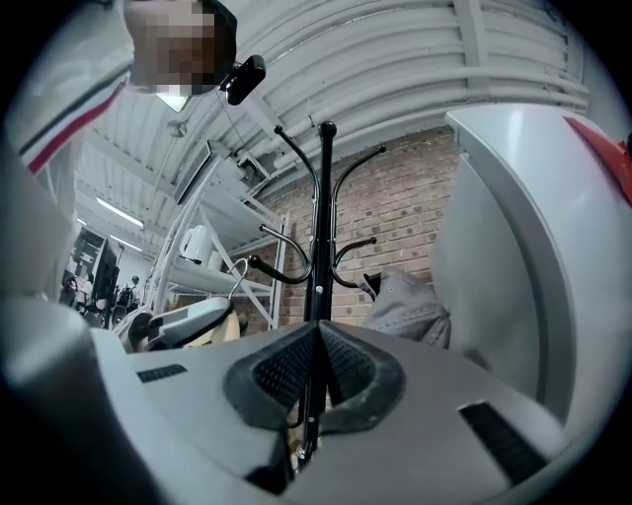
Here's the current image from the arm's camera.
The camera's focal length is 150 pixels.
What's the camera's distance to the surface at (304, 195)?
49.4 inches
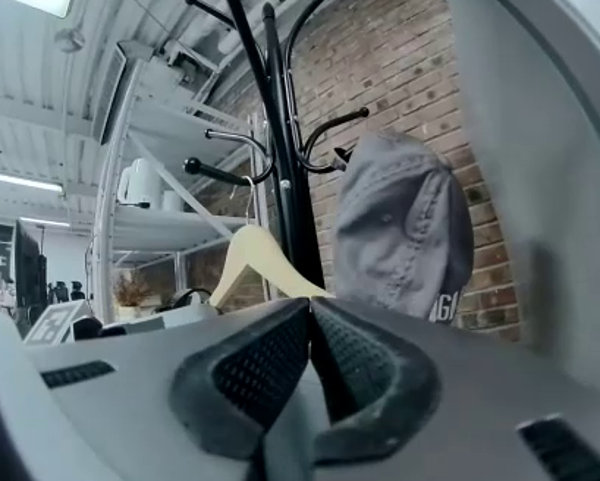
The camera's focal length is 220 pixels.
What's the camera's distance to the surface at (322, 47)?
32.8 inches
